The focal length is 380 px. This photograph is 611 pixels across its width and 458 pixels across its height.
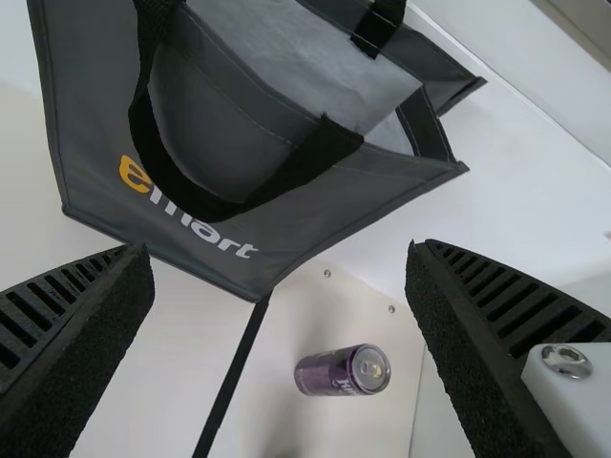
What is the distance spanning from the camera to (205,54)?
0.20m

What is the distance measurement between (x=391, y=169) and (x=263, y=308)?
1.254ft

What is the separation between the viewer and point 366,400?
582 mm

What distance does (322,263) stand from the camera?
0.64 meters

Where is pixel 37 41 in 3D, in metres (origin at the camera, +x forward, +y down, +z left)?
(0.249, -0.125, 0.180)

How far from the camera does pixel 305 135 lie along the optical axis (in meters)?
0.21

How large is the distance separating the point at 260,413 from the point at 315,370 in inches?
3.83

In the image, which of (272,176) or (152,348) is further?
(152,348)

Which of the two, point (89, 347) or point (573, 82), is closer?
point (89, 347)

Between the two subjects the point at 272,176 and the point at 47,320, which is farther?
the point at 272,176

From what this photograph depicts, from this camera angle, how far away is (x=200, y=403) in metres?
0.47

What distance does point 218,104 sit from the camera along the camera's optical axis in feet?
0.72

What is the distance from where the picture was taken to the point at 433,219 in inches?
18.85

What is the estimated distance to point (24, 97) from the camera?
51.9 centimetres

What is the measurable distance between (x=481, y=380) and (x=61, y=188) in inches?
19.28

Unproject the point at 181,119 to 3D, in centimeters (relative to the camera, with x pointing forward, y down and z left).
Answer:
(24.6, -7.2, 8.2)

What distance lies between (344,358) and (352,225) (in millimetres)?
205

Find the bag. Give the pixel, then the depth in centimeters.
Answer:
(229, 124), 22.8 centimeters

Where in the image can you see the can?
[342,371]
